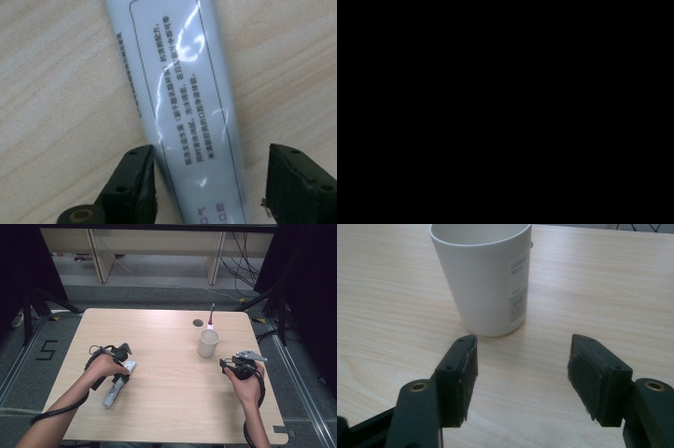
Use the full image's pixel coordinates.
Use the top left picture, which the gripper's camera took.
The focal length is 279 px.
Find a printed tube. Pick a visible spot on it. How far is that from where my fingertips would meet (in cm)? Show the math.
Where the fingertips would meet: at (213, 164), depth ≈ 11.4 cm
Printed tube: at (194, 113), depth ≈ 10.2 cm
Ahead = object depth - fingertip depth = 10.2 - 11.4 = -1.2 cm
Right of the fingertips ≈ -0.8 cm
Down from the fingertips ≈ -1.9 cm
Distance = √(ahead² + right² + down²) = √((-1.2)² + (-0.8)² + (-1.9)²) = 2.4 cm
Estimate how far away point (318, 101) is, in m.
0.121
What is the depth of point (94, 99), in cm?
11.8
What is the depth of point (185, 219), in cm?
11.1
